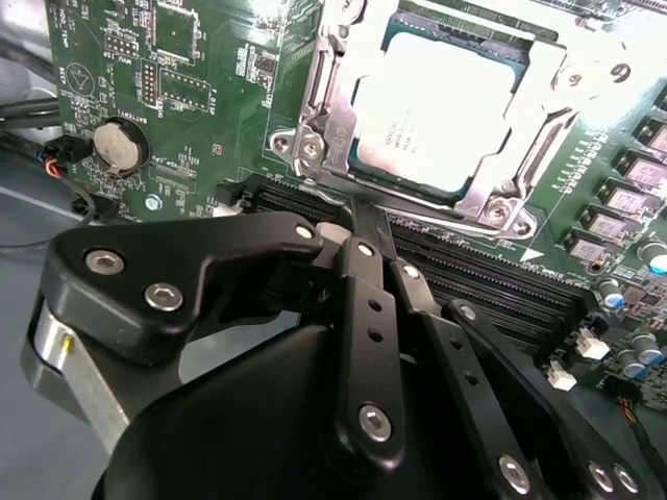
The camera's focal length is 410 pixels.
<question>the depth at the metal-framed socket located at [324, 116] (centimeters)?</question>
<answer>14.1 cm</answer>
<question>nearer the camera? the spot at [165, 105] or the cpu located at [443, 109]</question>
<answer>the cpu located at [443, 109]</answer>
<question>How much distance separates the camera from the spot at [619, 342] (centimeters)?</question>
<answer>16.8 cm</answer>
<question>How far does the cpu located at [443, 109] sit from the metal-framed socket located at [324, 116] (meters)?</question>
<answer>0.039 m</answer>
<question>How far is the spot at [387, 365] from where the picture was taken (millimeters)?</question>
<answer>79 mm</answer>
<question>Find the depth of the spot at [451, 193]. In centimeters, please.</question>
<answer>14.4 cm</answer>
